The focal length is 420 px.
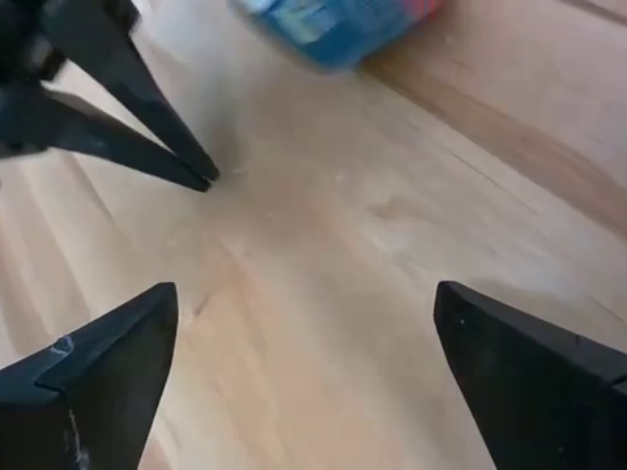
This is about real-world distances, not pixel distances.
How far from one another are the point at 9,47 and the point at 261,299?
0.403 feet

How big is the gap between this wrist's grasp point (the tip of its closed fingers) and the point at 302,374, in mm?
56

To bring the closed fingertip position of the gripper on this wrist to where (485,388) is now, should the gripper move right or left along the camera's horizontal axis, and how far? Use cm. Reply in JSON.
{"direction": "right", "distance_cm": 3.4}

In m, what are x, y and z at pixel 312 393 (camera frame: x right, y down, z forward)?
(-0.001, 0.057, 0.152)

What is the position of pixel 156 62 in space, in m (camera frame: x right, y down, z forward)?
(-0.085, -0.093, 0.221)

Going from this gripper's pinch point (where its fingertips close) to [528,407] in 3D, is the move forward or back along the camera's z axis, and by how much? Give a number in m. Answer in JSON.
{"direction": "back", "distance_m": 0.031}

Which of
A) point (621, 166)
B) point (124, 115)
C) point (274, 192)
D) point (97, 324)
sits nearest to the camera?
point (97, 324)

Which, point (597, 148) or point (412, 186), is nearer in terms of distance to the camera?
point (597, 148)

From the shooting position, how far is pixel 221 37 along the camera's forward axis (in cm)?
19.8

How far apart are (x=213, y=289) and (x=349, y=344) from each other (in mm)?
66

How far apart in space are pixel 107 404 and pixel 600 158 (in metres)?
0.130

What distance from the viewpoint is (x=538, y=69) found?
0.129 m

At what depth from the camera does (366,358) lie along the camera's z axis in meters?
0.144

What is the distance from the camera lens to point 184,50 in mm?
210

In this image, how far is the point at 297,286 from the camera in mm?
161

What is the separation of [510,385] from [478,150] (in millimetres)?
76

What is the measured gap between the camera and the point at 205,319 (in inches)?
7.15

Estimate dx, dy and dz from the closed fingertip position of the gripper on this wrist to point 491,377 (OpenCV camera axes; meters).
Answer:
(0.035, 0.010, -0.021)

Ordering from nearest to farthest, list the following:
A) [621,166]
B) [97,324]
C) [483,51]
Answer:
[97,324]
[621,166]
[483,51]

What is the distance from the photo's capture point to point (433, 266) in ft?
0.450

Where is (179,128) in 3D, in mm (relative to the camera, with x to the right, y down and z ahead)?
(-50, -40, 156)

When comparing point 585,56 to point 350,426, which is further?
point 350,426

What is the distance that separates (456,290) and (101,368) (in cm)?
7.7

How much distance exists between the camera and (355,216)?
0.500 feet

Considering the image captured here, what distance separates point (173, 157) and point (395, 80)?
86 millimetres

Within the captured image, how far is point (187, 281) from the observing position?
190 millimetres
